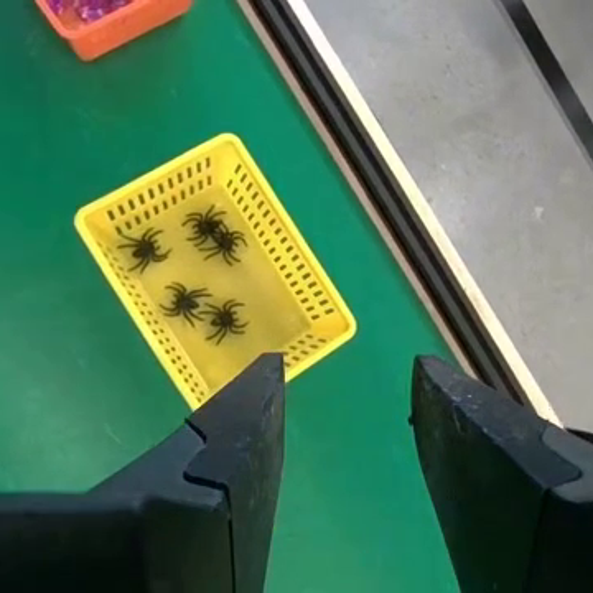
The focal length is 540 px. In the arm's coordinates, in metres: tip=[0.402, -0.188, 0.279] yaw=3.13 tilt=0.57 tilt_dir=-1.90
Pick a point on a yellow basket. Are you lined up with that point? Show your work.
Yellow basket: at (218, 270)
Spot straight below the gripper: (246, 391)
Gap right in the image ≈ -0.023 m
Gap up in the image ≈ 0.084 m
Image right, in the arm's axes = (cos(yaw), sin(yaw)) = (cos(3.13), sin(3.13)) = (-1.000, 0.012)
Image up, in the arm's axes = (-sin(yaw), cos(yaw)) = (-0.012, -1.000)
Move = gap right × image right + gap up × image up = -0.023 × (-1.000, 0.012) + 0.084 × (-0.012, -1.000) = (0.022, -0.084) m
New position = tip + move = (0.402, -0.188) + (0.022, -0.084) = (0.424, -0.272) m
Distance to move = √(0.022² + (-0.084)²) = 0.087 m
Lined up (within 0.02 m)? 0.087 ≥ 0.02, so no
